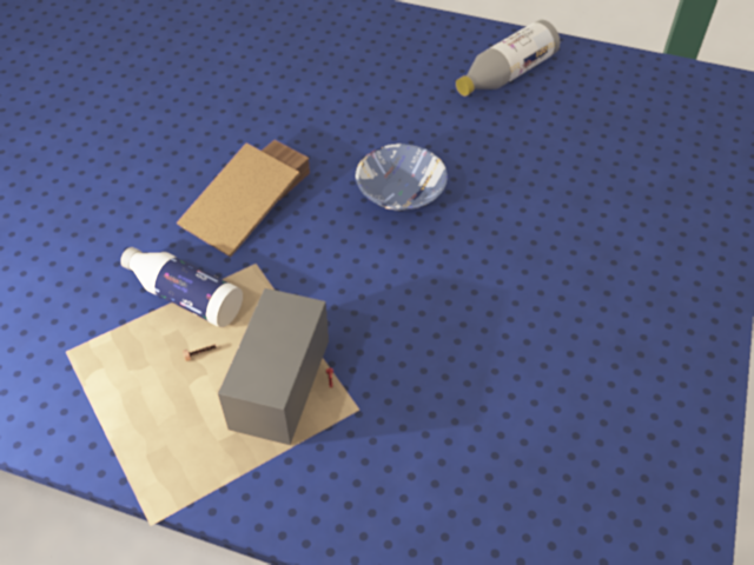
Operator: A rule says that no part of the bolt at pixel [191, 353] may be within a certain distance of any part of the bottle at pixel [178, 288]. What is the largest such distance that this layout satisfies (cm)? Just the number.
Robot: 2.3
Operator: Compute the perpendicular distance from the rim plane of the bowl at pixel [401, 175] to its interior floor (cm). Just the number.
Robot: 4.0
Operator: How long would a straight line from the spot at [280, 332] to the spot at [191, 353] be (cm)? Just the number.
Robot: 15.0
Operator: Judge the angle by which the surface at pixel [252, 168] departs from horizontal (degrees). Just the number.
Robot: 14
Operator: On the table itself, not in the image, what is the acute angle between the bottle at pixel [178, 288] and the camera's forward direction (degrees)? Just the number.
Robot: 60
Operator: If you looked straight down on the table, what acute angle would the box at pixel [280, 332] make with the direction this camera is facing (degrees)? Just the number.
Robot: 15
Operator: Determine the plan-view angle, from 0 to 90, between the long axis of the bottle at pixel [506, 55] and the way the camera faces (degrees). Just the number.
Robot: 49
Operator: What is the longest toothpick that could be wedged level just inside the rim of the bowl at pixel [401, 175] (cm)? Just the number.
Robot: 12.8
